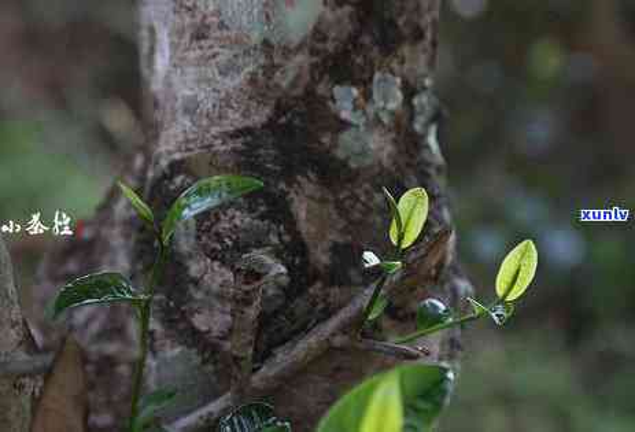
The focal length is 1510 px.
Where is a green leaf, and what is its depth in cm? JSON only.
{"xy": [206, 199], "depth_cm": 60.4}
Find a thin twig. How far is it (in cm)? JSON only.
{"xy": [379, 347], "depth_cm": 62.8}
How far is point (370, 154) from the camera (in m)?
0.70
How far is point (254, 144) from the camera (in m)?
0.68
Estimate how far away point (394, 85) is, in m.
0.71
